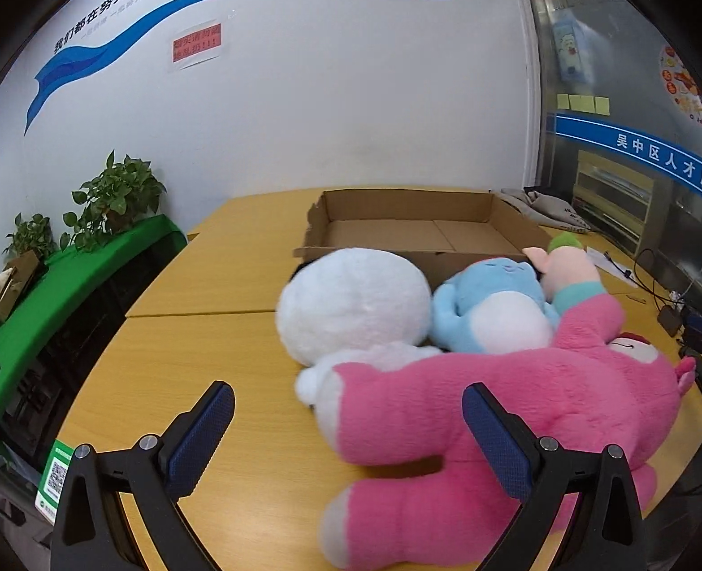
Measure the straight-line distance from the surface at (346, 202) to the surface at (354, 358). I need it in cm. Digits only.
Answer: 48.2
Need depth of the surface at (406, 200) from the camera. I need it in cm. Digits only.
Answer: 61.8
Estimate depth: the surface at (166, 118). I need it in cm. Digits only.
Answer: 77.5
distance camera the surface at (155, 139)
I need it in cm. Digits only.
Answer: 81.2
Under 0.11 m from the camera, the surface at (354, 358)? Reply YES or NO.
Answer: NO
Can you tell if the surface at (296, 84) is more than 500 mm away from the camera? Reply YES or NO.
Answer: YES
